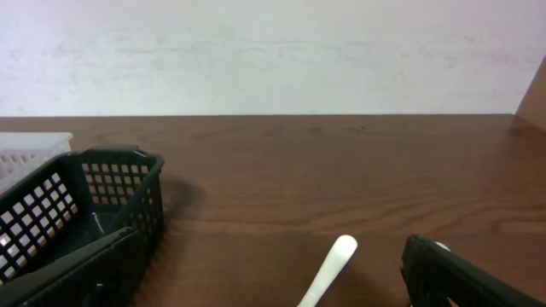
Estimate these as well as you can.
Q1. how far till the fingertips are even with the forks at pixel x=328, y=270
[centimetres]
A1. 13.3 cm

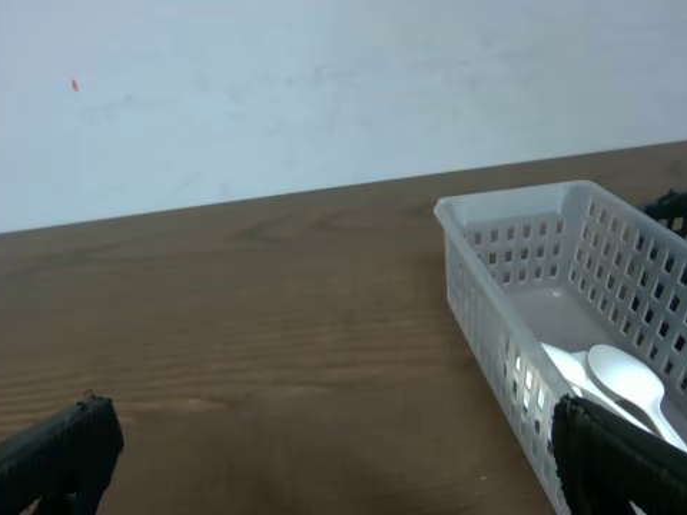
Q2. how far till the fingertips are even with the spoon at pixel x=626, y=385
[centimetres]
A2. 15.0 cm

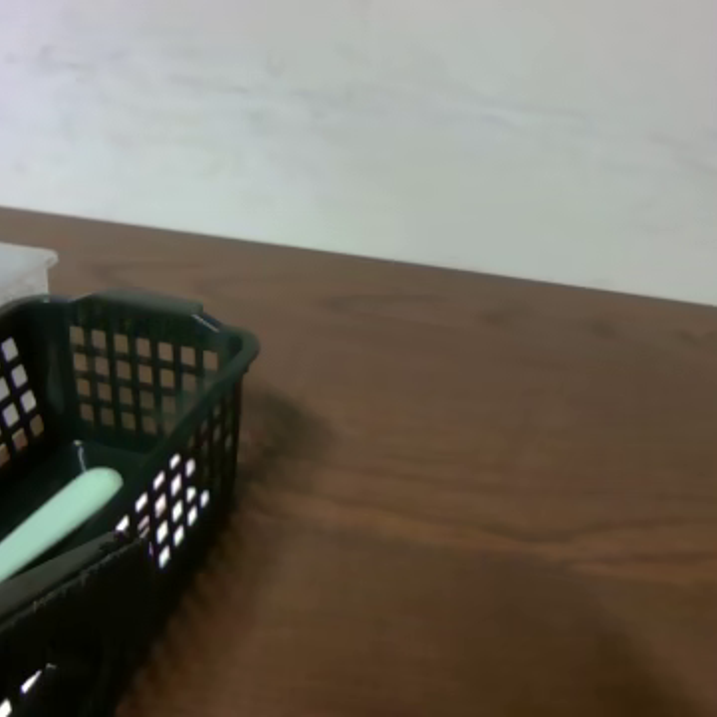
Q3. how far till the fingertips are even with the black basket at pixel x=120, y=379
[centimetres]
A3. 22.4 cm

